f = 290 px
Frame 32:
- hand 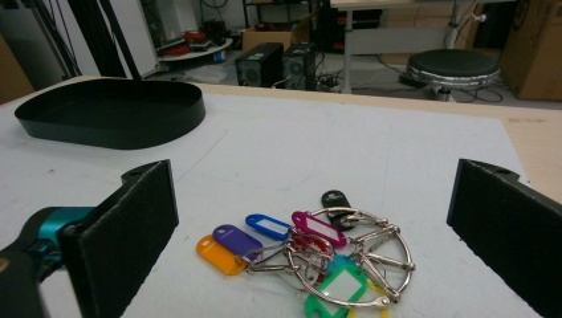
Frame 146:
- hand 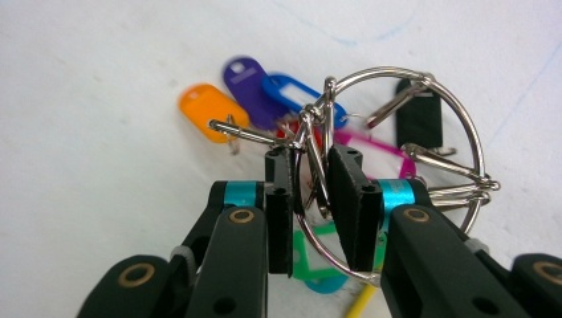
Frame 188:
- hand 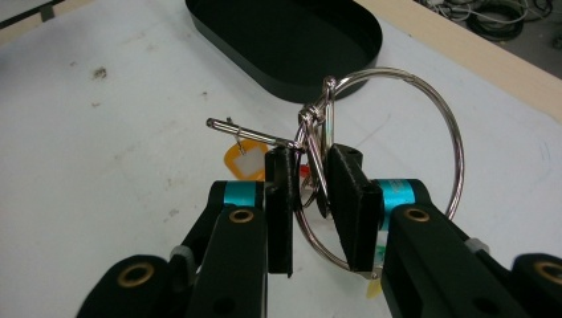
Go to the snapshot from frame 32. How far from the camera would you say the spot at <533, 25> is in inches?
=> 67.1 inches, roughly.
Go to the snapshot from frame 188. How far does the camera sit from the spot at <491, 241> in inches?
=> The camera is 9.1 inches from the spot at <491, 241>.
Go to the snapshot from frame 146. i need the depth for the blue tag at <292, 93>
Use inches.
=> Roughly 6.0 inches.
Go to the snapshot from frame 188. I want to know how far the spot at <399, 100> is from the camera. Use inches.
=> It's about 12.2 inches away.
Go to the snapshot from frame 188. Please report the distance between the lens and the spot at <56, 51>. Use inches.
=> It's about 16.3 inches away.
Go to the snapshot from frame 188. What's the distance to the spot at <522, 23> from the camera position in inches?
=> 50.3 inches or so.
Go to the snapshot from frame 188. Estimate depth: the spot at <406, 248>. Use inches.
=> Estimated at 2.4 inches.
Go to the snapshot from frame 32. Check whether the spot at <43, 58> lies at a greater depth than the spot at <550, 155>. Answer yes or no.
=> Yes.
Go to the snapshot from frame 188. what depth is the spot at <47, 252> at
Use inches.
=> Its depth is about 10.3 inches.
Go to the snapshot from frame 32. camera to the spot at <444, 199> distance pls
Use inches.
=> Roughly 10.0 inches.
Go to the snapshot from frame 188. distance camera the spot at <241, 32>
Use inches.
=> 15.2 inches.
